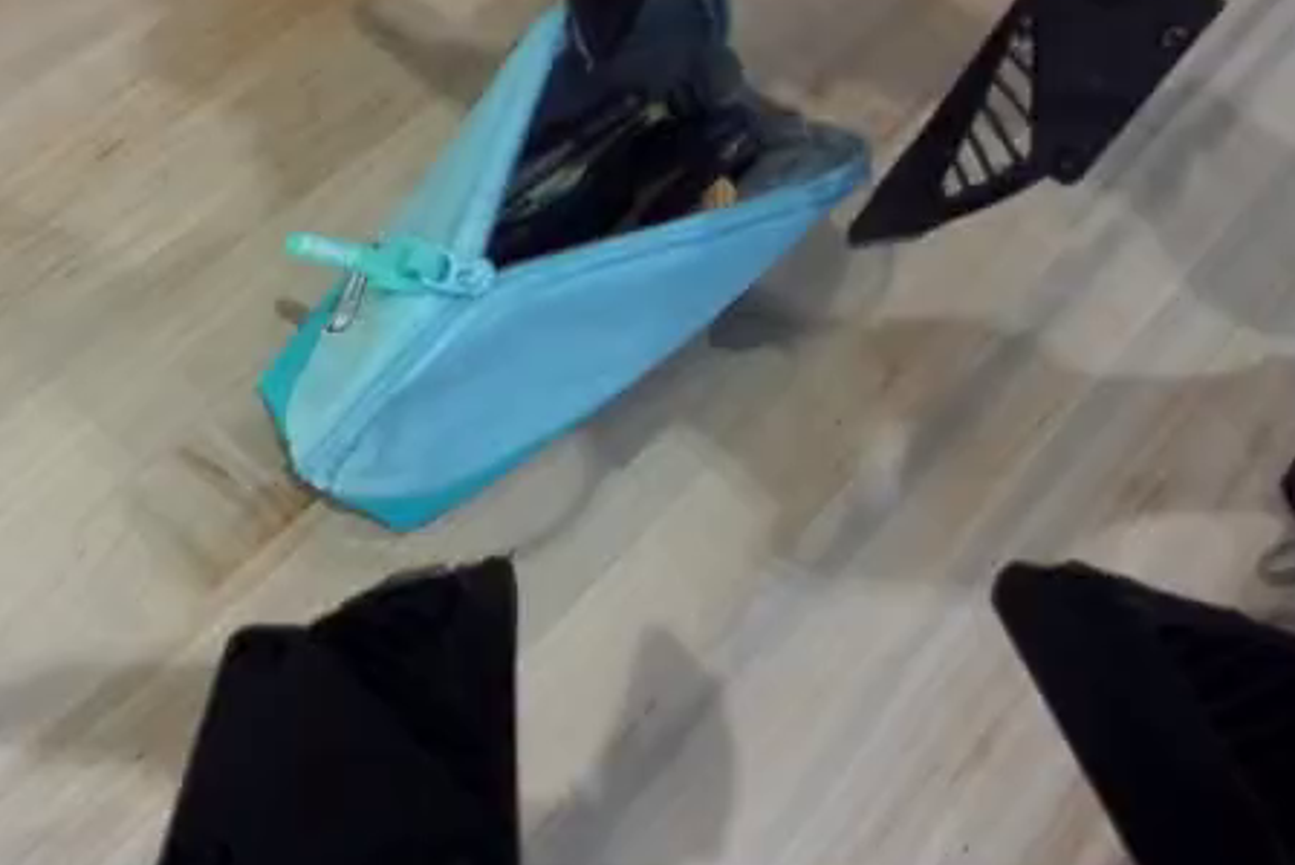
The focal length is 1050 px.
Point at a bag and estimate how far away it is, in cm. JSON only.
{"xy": [455, 357], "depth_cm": 30.2}
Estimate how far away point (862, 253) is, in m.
0.461
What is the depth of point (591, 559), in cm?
39.8
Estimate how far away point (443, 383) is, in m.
0.305
